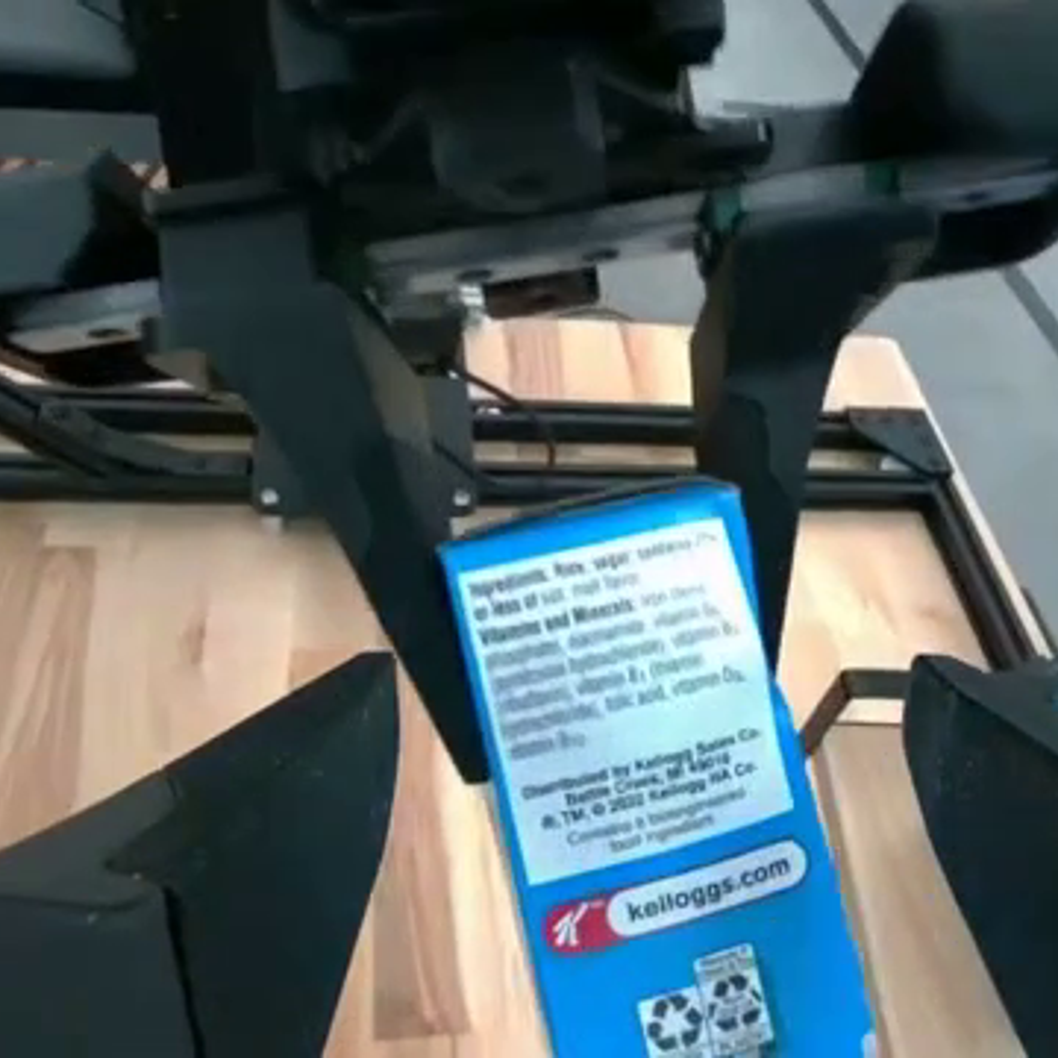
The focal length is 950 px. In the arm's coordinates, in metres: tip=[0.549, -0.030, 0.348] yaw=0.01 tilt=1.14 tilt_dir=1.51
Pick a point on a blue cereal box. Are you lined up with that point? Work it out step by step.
Blue cereal box: at (659, 818)
Spot straight below the gripper: (625, 791)
Gap right in the picture ~ 0.005 m
Gap up in the picture ~ -0.002 m
Picture right, in the arm's axes = (cos(yaw), sin(yaw)) = (cos(0.01), sin(0.01)) = (1.000, 0.010)
Picture up, in the arm's axes = (-sin(yaw), cos(yaw)) = (-0.010, 1.000)
Move = gap right * picture right + gap up * picture up = 0.005 * (1.000, 0.010) + (-0.002) * (-0.010, 1.000) = (0.005, -0.002) m
Target = tip + move = (0.549, -0.030) + (0.005, -0.002) = (0.554, -0.032) m
Distance to move = sqrt(0.005**2 + (-0.002)**2) = 0.005 m
Lined up (within 0.02 m)? 0.005 < 0.02, so yes
